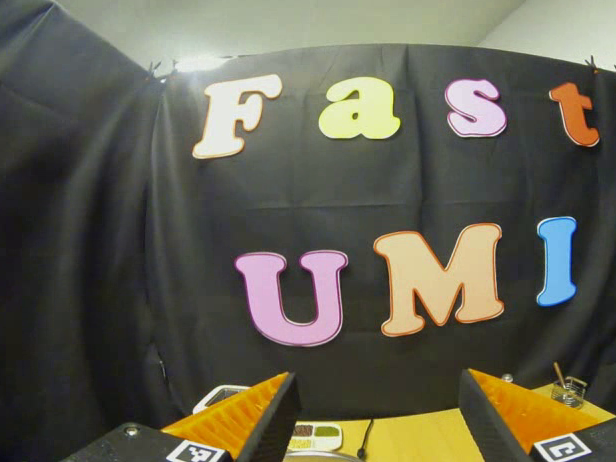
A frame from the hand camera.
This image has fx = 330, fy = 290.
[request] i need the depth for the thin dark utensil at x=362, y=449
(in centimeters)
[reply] approximately 58.9 cm
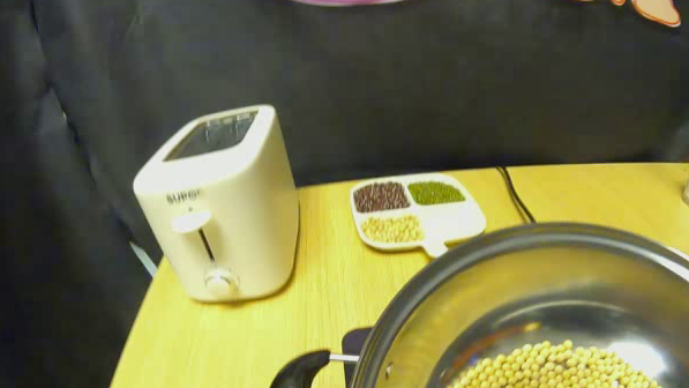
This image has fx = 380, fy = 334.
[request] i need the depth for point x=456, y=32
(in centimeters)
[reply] approximately 42.1 cm
